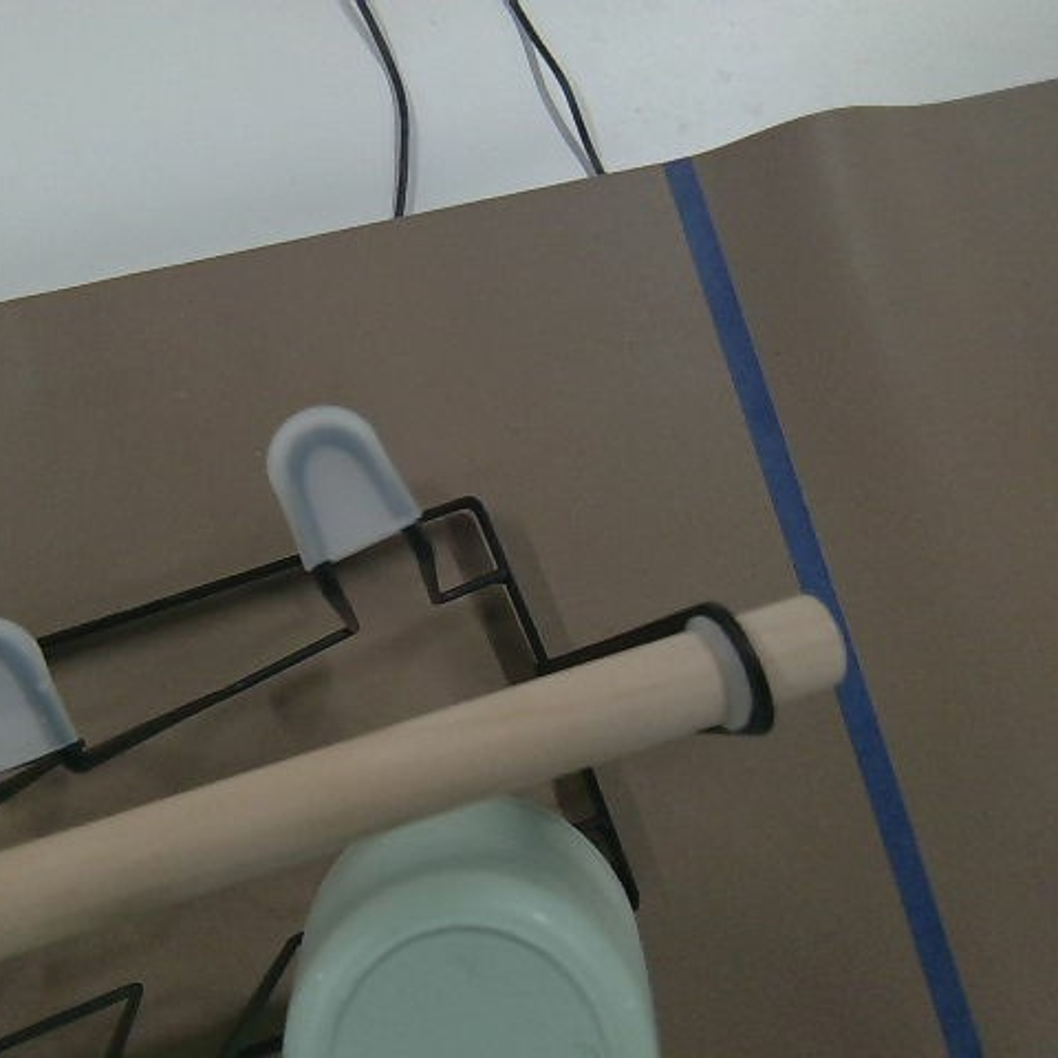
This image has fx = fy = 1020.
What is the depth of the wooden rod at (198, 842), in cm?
13.4
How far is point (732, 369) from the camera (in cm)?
34.4
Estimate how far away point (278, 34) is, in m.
0.481
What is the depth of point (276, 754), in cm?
31.5
